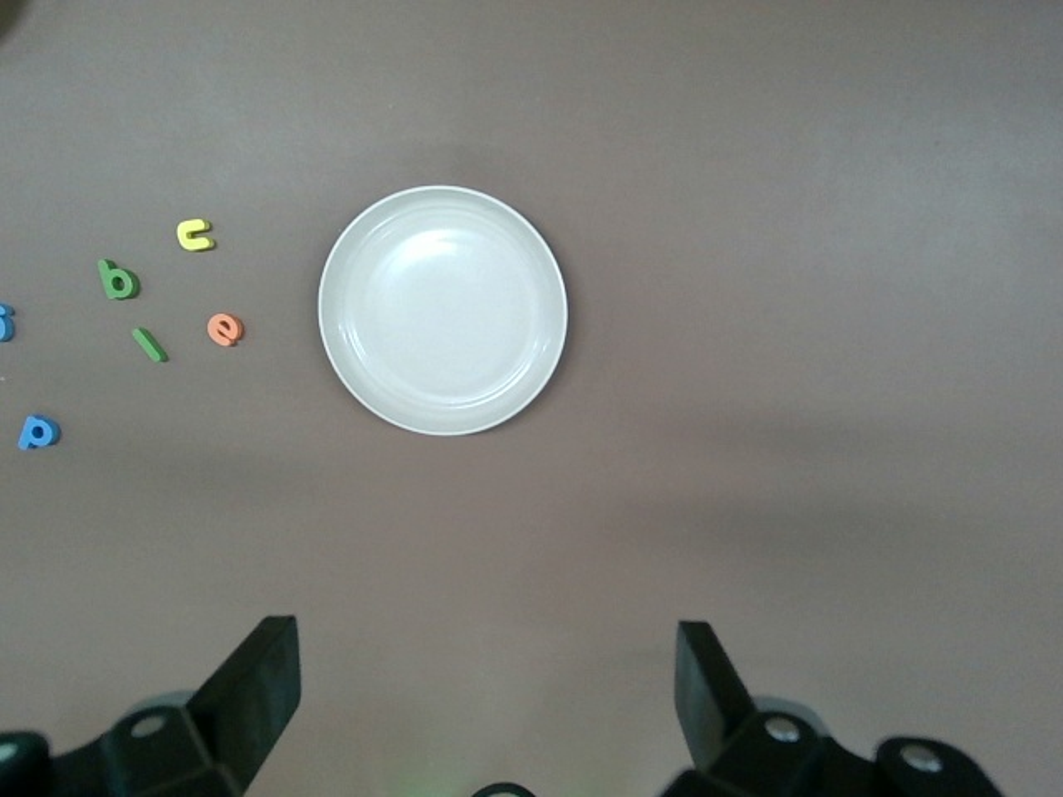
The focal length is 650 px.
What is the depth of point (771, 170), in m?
0.508
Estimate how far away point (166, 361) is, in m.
0.551
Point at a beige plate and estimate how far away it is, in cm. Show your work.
Position in the image: (444, 309)
Opposite edges: (318, 311), (568, 311)
Apparent size = 568 − 318 = 250 px
True size ≈ 20.1 cm
Depth = focal length × true size ÷ apparent size = 650 × 20.1 ÷ 250 = 52.3 cm
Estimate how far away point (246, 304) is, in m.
0.539
